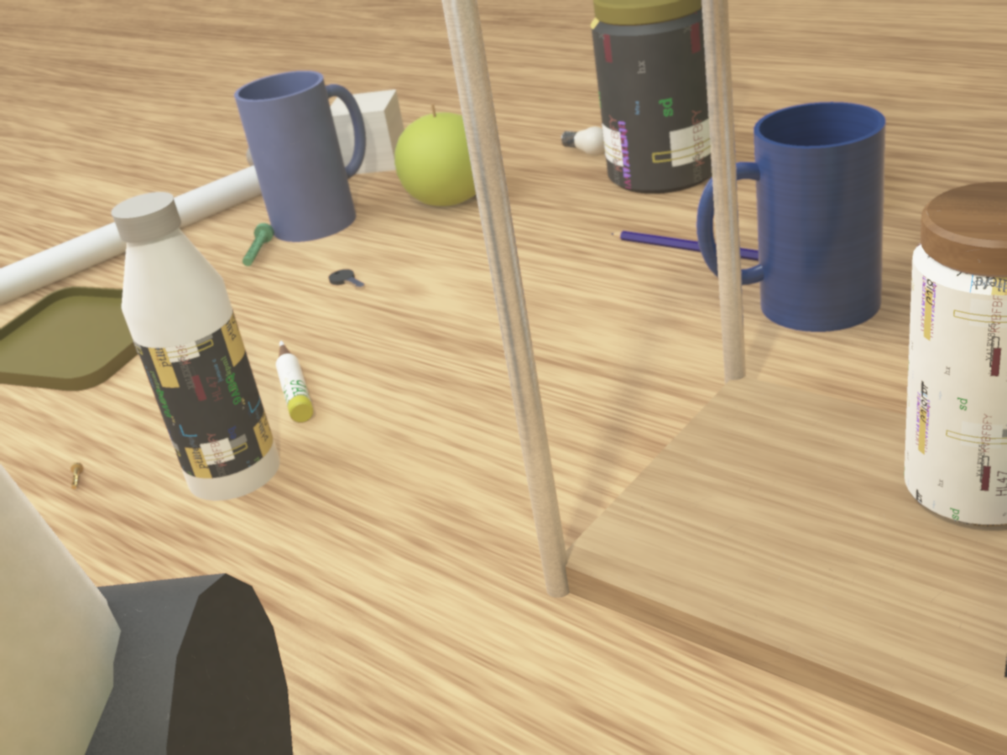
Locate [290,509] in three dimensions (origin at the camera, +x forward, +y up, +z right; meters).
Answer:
(0.593, -0.069, -0.111)

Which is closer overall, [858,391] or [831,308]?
[858,391]

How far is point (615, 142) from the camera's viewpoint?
2.806 feet

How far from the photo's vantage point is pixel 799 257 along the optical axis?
2.104ft

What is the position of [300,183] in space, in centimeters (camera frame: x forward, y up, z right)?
(86.5, 14.8, -15.4)

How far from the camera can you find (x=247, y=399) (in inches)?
23.39

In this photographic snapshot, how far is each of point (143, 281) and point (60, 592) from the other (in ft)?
0.991

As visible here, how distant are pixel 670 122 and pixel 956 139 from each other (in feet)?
0.744

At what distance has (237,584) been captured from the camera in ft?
1.128

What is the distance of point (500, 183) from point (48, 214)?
0.758 metres

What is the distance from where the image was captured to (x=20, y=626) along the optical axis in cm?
25.5

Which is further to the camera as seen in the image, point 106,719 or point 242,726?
point 242,726

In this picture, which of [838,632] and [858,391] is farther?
[858,391]

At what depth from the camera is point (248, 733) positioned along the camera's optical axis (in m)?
0.338

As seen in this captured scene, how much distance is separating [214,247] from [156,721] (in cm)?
67.0

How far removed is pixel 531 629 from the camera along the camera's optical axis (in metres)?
0.492

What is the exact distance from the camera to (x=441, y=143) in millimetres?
861
